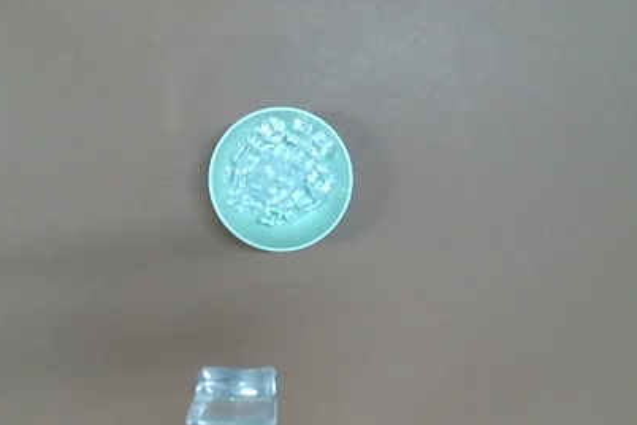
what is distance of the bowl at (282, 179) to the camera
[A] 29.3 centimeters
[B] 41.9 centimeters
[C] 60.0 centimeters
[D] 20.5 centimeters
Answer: [C] 60.0 centimeters
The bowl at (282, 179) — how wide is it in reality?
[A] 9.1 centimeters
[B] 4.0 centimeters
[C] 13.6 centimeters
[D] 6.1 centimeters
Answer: [C] 13.6 centimeters
